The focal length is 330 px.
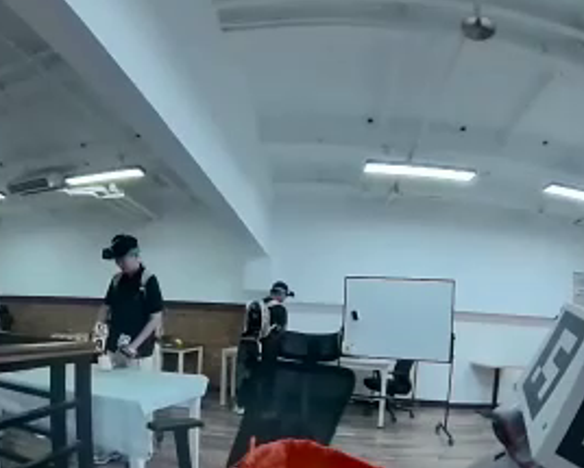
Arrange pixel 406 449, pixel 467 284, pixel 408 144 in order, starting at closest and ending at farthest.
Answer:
pixel 406 449 < pixel 408 144 < pixel 467 284

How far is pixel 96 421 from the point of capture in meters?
1.228

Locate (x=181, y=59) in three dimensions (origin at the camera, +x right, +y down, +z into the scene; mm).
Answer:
(-663, -1116, 2002)

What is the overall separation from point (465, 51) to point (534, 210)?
11.034 ft

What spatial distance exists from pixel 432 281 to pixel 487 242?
6.472 ft

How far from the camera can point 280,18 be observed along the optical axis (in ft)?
8.349

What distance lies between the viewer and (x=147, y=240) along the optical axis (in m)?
5.299

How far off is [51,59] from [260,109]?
2224 mm

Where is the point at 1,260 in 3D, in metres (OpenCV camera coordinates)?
(-5.757, 0.176, 5.326)

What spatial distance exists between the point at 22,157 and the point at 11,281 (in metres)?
2.589

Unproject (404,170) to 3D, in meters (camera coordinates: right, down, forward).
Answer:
(1.257, -0.745, 3.752)

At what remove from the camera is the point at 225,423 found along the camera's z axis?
10.732 feet

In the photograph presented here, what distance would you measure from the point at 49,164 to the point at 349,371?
542.8 cm

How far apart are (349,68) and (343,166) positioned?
1617 mm

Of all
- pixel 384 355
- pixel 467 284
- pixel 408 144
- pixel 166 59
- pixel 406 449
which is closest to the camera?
pixel 166 59

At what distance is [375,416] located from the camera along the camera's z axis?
3824 mm

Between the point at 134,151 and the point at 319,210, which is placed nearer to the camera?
the point at 134,151

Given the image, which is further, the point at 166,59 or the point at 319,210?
the point at 319,210

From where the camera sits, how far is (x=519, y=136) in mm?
3726

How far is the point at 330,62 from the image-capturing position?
10.413ft

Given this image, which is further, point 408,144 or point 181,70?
point 408,144

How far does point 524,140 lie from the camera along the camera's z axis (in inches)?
148.20

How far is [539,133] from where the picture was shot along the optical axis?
3.592m
